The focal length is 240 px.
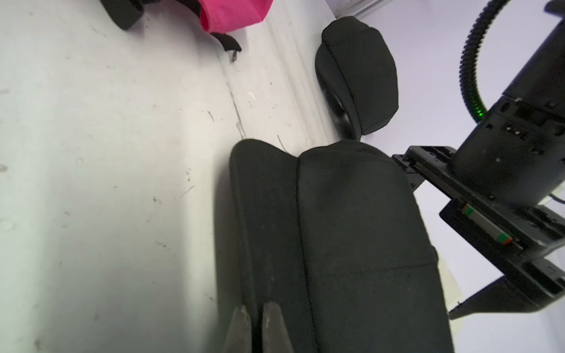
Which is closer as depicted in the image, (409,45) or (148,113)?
(148,113)

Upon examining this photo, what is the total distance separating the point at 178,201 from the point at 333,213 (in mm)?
107

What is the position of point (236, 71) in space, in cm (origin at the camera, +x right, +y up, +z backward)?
(-3.8, 8.0, -19.7)

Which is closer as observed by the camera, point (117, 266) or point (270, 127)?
point (117, 266)

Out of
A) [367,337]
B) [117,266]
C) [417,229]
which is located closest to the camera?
[117,266]

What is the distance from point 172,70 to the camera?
137 mm

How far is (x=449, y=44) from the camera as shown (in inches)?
21.62

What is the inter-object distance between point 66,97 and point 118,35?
4.4 cm

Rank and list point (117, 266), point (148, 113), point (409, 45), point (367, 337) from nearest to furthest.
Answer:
point (117, 266) → point (148, 113) → point (367, 337) → point (409, 45)

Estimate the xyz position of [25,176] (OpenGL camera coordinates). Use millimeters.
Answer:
(-87, 0, -72)

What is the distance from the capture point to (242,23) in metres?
0.157

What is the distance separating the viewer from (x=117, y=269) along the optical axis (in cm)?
9.0

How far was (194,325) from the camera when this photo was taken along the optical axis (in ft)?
0.373

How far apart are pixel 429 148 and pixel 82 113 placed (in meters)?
0.261

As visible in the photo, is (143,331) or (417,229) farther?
(417,229)

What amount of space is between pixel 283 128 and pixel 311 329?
0.531 ft

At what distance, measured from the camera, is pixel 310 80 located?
1.158 ft

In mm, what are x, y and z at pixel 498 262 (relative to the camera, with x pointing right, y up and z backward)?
(138, -52, -175)

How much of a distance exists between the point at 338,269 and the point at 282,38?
0.254 meters

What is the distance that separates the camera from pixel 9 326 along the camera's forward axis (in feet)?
0.203

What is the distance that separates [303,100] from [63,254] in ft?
0.910

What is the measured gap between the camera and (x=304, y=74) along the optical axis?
33.6 centimetres

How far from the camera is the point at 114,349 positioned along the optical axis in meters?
0.083
